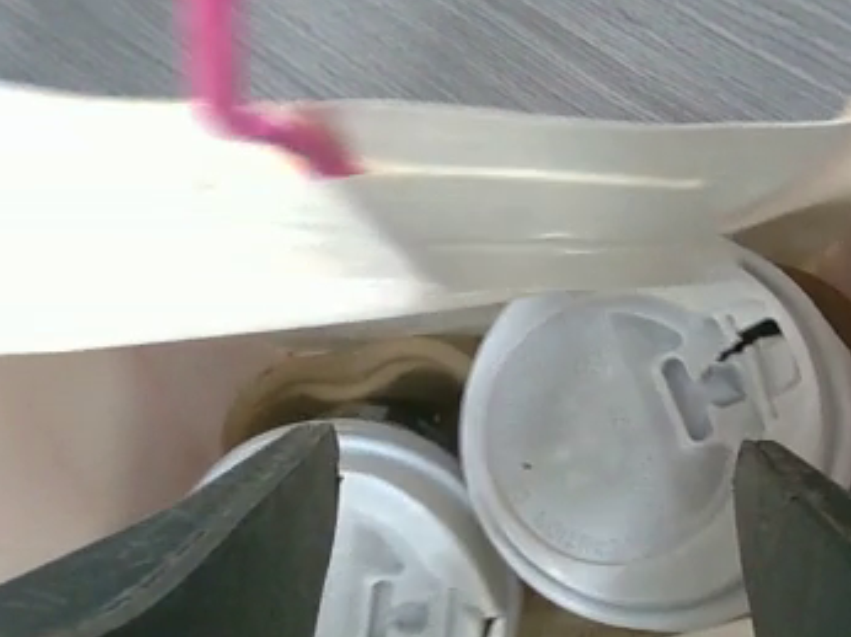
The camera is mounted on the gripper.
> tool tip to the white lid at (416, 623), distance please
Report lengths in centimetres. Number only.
11.0
